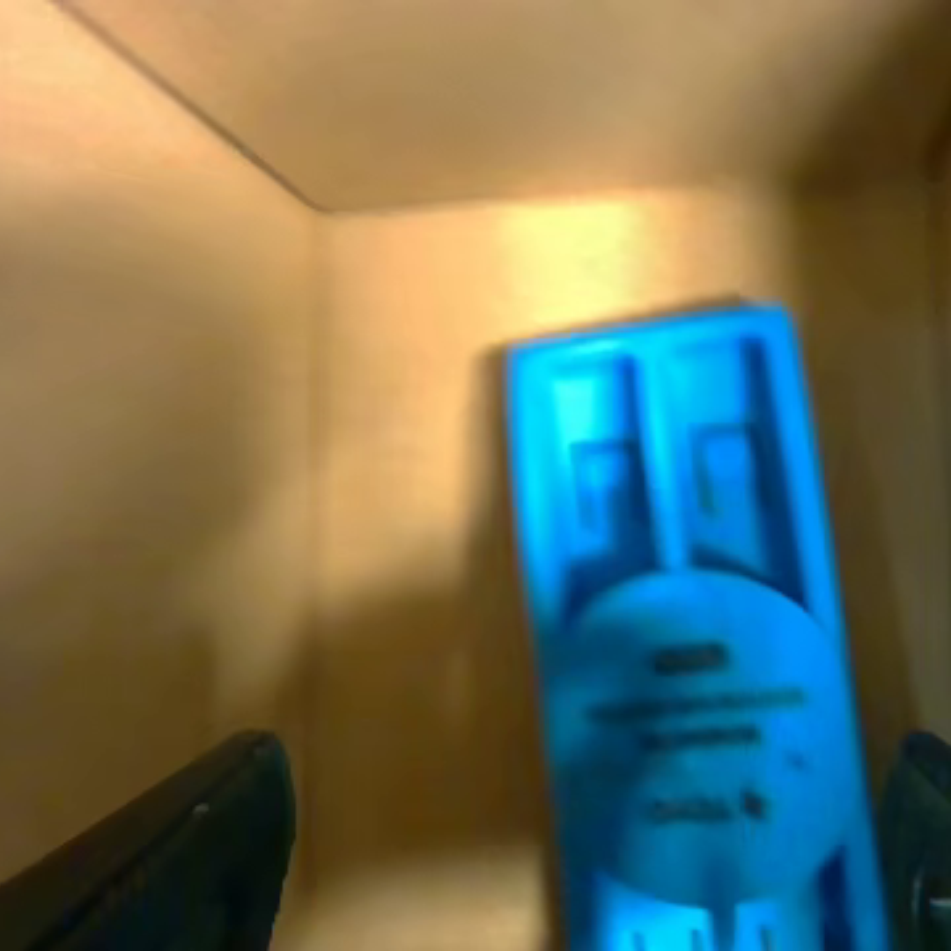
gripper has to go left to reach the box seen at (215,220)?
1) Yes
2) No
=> 1
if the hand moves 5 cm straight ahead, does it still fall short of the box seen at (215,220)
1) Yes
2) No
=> 1
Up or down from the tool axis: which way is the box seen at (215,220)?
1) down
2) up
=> 2
